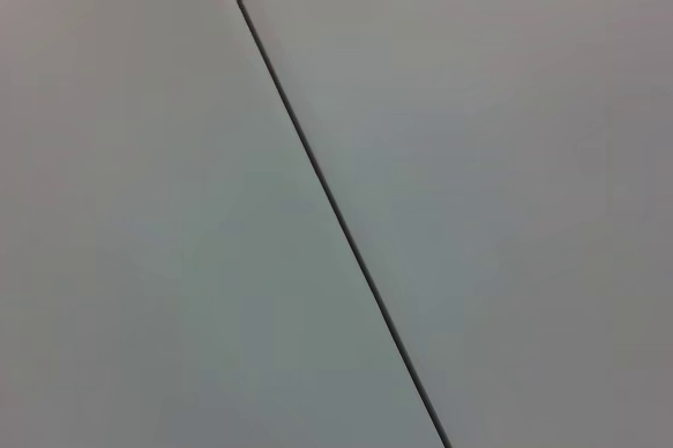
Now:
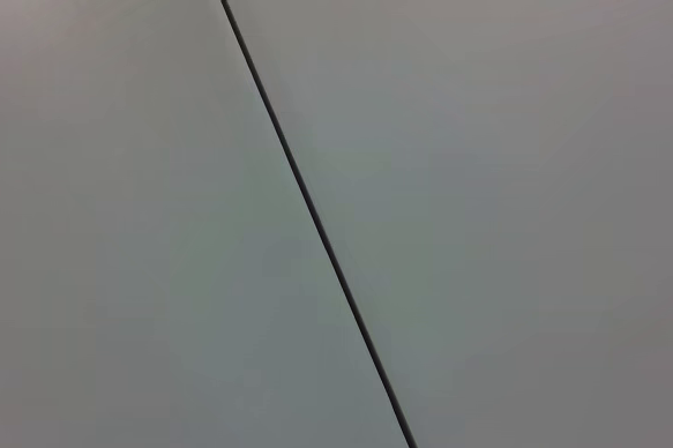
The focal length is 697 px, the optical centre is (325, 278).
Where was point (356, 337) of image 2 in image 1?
[347, 255]
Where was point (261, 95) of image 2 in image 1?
[250, 36]
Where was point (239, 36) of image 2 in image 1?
out of view
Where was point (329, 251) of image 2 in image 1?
[320, 179]
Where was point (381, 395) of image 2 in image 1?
[371, 305]
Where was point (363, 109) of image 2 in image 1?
[346, 48]
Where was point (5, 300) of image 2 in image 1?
[17, 230]
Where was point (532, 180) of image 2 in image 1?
[503, 111]
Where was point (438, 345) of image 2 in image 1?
[421, 260]
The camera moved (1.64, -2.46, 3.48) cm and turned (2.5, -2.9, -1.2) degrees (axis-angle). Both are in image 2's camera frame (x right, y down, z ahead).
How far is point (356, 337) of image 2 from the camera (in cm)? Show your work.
In image 1: (347, 255)
Lens distortion: small
Corrected for the turn = (347, 255) rotated by (-2.5, 2.9, 1.2) degrees = (383, 286)
Shift in y = 286 - 337 = -51 px
Pixels from centre = 286 - 278 = 8 px
Depth = (focal length · move down - pixels from centre · move ahead) / shift = (697 · (-2.46) - 8 · 3.48) / (-51) = (-1714.62 - 27.84) / (-51) = -1742.46 / (-51) = 34.2 cm
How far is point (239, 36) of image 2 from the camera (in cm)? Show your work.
In image 1: out of view, so can't triangulate
Estimated depth ≈ 42.5 cm
